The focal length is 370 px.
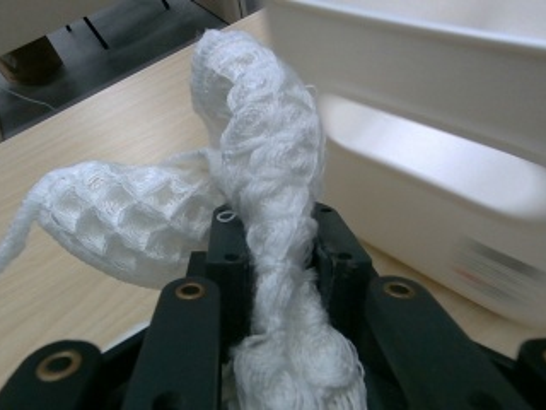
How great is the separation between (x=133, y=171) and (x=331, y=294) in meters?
0.074

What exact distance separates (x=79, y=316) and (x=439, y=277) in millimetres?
220

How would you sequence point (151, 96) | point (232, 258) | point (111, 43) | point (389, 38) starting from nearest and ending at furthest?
1. point (232, 258)
2. point (389, 38)
3. point (151, 96)
4. point (111, 43)

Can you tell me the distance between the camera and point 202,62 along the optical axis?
0.108m

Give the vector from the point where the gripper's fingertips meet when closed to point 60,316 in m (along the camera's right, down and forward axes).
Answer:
(-0.140, 0.066, 0.118)

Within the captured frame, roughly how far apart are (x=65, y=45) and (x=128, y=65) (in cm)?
52.3

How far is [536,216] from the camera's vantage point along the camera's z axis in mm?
155

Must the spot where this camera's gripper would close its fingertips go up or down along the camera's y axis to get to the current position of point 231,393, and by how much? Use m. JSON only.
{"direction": "down", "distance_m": 0.028}

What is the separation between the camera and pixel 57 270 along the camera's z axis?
255mm

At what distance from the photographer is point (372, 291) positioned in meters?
0.073

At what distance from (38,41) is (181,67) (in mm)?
1644

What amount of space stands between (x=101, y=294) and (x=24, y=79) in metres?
1.881

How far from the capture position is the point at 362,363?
0.244 ft

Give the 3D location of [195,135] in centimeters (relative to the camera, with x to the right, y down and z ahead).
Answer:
(-6.9, -6.1, 32.4)

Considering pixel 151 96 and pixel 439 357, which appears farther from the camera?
pixel 151 96

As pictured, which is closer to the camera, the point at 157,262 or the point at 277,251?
the point at 277,251

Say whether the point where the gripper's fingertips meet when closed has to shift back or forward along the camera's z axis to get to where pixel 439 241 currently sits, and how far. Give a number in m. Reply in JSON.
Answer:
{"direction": "forward", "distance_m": 0.082}

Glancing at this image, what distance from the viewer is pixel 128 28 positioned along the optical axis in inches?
73.41

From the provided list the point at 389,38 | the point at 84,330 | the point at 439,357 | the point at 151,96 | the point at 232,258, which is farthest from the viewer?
the point at 151,96

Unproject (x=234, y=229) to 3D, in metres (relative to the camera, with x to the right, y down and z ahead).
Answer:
(-0.010, 0.006, 0.091)

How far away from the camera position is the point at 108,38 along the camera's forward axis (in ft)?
5.998

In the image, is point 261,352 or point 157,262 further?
point 157,262

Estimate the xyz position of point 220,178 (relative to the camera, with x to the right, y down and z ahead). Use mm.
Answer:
(-14, -7, 100)

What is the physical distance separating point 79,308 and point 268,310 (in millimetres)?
207

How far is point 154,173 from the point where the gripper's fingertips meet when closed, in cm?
4.2

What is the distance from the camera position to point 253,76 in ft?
0.323

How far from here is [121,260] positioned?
10.5 centimetres
